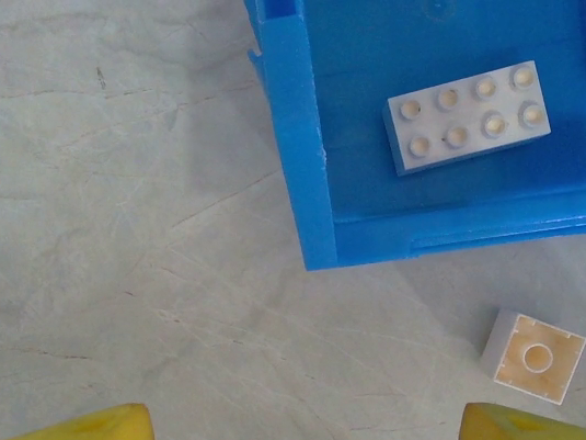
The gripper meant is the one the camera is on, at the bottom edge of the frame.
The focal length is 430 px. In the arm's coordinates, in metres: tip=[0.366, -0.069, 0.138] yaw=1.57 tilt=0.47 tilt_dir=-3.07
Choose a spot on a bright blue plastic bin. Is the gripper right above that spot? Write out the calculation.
Bright blue plastic bin: pixel (333, 57)
Going straight down, the gripper lands at: (311, 340)
Offset right in the image ≈ 0.011 m
Offset up in the image ≈ 0.135 m
Image right, in the arm's axes = (cos(yaw), sin(yaw)) = (cos(1.57), sin(1.57)) = (0.001, 1.000)
Image up, in the arm's axes = (-sin(yaw), cos(yaw)) = (-1.000, 0.001)
Move = offset right * image right + offset up * image up = 0.011 * (0.001, 1.000) + 0.135 * (-1.000, 0.001) = (-0.135, 0.011) m
Goal = tip + move = (0.366, -0.069) + (-0.135, 0.011) = (0.231, -0.058) m
Length of the move = sqrt((-0.135)^2 + 0.011^2) = 0.135 m
Lined up (within 0.02 m)? 0.135 >= 0.02, so no
